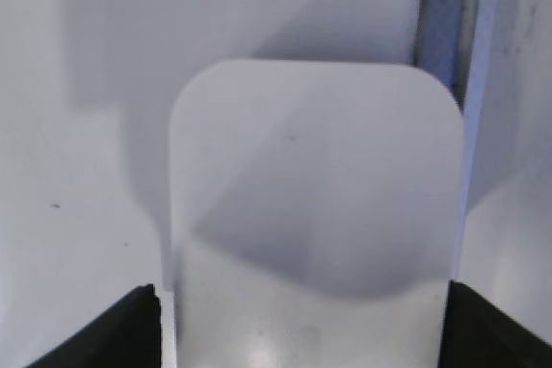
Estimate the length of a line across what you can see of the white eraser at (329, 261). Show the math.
Physical size ≈ 6.1 cm
Opposite edges: (175, 261), (453, 261)
Size in the image = 453 - 175 = 278 px
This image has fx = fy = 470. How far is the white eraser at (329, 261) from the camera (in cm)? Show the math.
Depth = focal length * physical size / size in the image = 470 * 6.1 / 278 = 10.3 cm
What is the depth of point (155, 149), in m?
0.127
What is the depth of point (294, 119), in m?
0.098
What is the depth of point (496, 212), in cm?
14.6
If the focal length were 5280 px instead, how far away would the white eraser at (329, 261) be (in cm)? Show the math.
Depth = focal length * physical size / size in the image = 5280 * 6.1 / 278 = 115.9 cm
